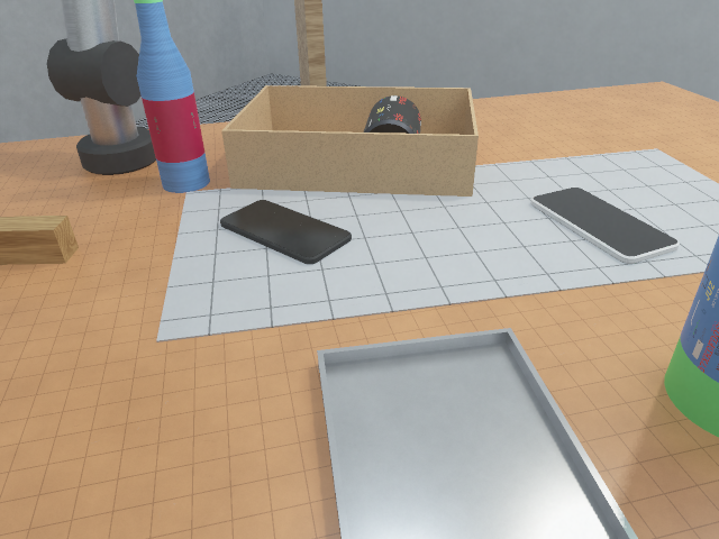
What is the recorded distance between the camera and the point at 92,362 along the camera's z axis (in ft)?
1.42

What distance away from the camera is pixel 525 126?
0.87m

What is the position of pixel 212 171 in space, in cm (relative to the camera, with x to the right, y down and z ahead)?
(-19.9, -13.3, 74.8)

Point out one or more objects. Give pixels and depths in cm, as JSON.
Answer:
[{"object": "bottle", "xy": [169, 103], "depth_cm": 63.2}, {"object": "phone", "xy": [287, 231], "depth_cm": 58.1}]

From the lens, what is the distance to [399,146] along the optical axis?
25.13 inches

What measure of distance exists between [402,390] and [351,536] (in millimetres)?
115

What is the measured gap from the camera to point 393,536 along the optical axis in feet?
1.00

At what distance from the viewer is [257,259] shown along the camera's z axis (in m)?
0.55

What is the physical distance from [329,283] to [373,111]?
314mm

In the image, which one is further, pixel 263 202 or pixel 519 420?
pixel 263 202

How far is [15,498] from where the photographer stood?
0.33m

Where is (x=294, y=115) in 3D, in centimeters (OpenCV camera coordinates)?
(-9.8, -23.4, 83.5)

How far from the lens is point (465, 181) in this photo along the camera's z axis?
65.2cm

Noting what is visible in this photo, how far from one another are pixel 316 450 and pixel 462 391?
112mm

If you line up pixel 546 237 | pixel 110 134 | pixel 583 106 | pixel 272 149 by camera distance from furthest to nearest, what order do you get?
pixel 583 106
pixel 110 134
pixel 272 149
pixel 546 237

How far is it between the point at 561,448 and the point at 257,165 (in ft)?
1.56

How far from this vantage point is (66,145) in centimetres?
84.5

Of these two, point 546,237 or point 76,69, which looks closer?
point 546,237
